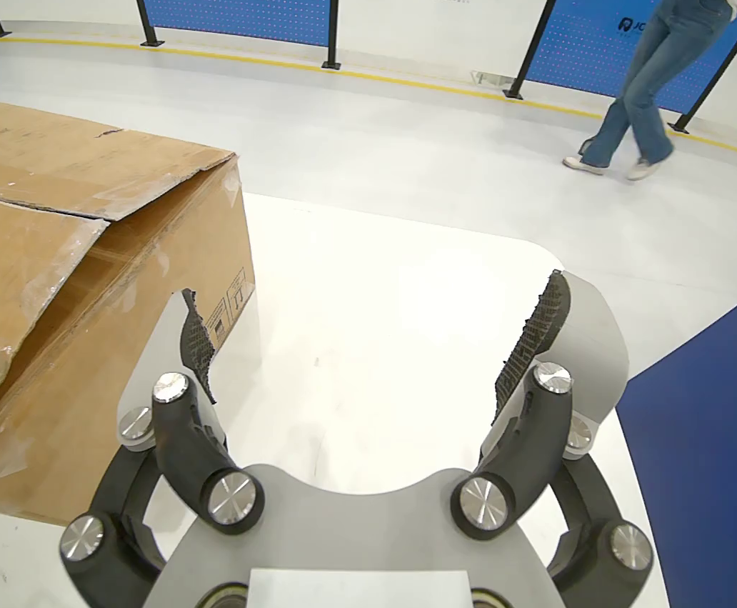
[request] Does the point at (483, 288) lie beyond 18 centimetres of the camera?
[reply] yes
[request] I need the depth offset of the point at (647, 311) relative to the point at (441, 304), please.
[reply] Around 91.1 centimetres deeper.
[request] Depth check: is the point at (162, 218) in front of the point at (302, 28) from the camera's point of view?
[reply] yes
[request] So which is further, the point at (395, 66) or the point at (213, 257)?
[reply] The point at (395, 66) is further away.
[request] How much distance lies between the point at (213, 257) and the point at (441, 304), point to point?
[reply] Around 24.3 centimetres, point to point.
